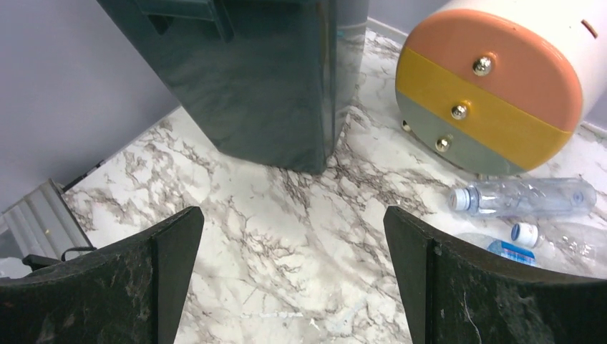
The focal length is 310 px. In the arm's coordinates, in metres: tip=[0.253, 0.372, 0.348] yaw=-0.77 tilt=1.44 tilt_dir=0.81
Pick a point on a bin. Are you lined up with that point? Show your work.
Bin: at (253, 60)
Going straight down, the gripper lands at: (326, 313)
Gap right in the image: about -0.051 m
Gap up in the image: about 0.202 m
Image right, in the arm's axes = (cos(yaw), sin(yaw)) = (cos(-0.77), sin(-0.77)) = (0.718, -0.696)
Image up, in the arm's axes = (-sin(yaw), cos(yaw)) = (0.696, 0.718)
Move = gap right * image right + gap up * image up = -0.051 * (0.718, -0.696) + 0.202 * (0.696, 0.718) = (0.104, 0.181) m
New position = tip + move = (0.253, 0.372) + (0.104, 0.181) = (0.357, 0.553) m
Length of the move = sqrt(0.104^2 + 0.181^2) = 0.209 m
Lined up (within 0.02 m)? 0.209 >= 0.02, so no
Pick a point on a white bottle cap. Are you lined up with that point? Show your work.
White bottle cap: at (525, 232)
Going straight down, the gripper lands at: (326, 313)
Gap right in the image: about 0.274 m
Gap up in the image: about 0.084 m
Image right, in the arm's axes = (cos(yaw), sin(yaw)) = (cos(-0.77), sin(-0.77)) = (0.718, -0.696)
Image up, in the arm's axes = (-sin(yaw), cos(yaw)) = (0.696, 0.718)
Move = gap right * image right + gap up * image up = 0.274 * (0.718, -0.696) + 0.084 * (0.696, 0.718) = (0.255, -0.130) m
New position = tip + move = (0.253, 0.372) + (0.255, -0.130) = (0.508, 0.242) m
Length of the move = sqrt(0.255^2 + (-0.130)^2) = 0.286 m
Lined up (within 0.02 m)? 0.286 >= 0.02, so no
